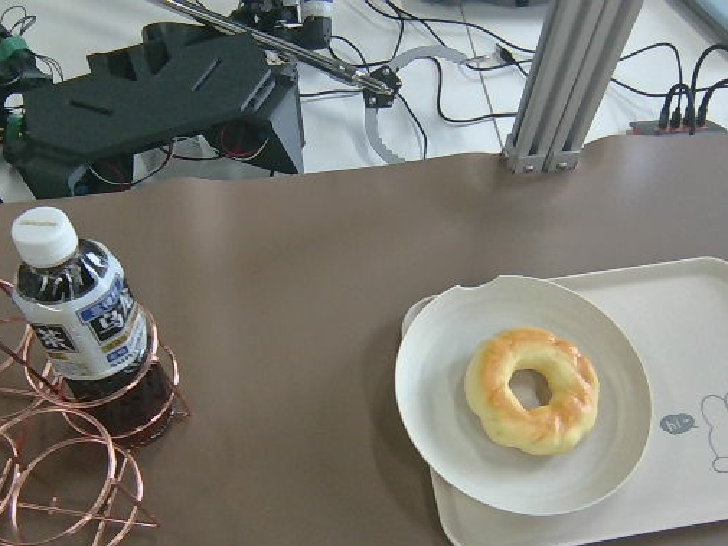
<question>If the robot picked up the cap near (43, 236) and set it down at the cup rack near (9, 464), would the object move farther from the camera or closer to the camera?
(1) closer
(2) farther</question>
<answer>2</answer>
<question>To reach the cup rack near (9, 464), which vertical direction in the picture must the cap near (43, 236) travel?
(1) up
(2) down</question>
<answer>2</answer>
<question>Quick check: is the cap near (43, 236) less than 43 millimetres wide?
(1) No
(2) Yes</question>
<answer>2</answer>
